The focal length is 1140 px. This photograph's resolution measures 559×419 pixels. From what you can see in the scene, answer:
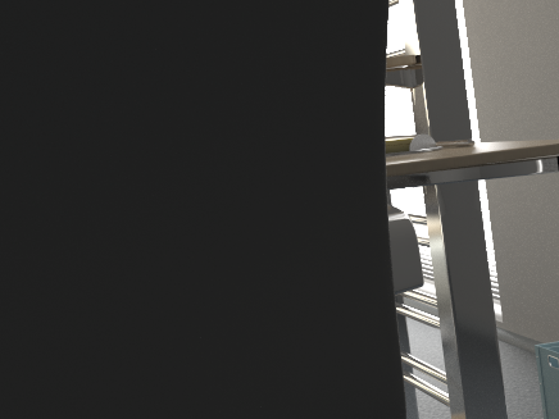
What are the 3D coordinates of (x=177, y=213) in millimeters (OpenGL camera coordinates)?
(-87, -3, -968)

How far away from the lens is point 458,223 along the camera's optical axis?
1.93 metres

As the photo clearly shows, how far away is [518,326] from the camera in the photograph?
3.84 metres

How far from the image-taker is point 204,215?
3.21 feet

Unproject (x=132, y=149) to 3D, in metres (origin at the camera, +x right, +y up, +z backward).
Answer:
(-0.12, 0.05, -0.94)

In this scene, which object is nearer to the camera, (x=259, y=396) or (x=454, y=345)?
(x=259, y=396)

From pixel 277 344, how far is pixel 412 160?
0.53 meters

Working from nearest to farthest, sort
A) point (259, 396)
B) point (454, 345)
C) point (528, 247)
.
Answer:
point (259, 396), point (454, 345), point (528, 247)

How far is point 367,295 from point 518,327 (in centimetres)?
288

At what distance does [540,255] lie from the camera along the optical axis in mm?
3601

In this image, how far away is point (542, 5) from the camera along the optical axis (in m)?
3.33

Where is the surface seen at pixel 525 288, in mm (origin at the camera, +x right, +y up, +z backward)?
(779, -250, -3750)

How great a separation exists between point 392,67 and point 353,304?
944 mm

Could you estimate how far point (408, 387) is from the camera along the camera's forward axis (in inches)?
95.2

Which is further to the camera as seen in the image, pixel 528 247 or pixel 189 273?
pixel 528 247

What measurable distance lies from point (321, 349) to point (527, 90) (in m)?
2.61

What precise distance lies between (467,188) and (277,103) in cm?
99

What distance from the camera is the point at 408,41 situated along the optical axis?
1.95m

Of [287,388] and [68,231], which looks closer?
[68,231]

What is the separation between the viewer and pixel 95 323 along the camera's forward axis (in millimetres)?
945

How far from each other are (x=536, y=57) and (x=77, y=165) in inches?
106

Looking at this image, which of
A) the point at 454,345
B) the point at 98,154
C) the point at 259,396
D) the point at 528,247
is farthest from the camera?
the point at 528,247

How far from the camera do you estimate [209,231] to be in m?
0.98
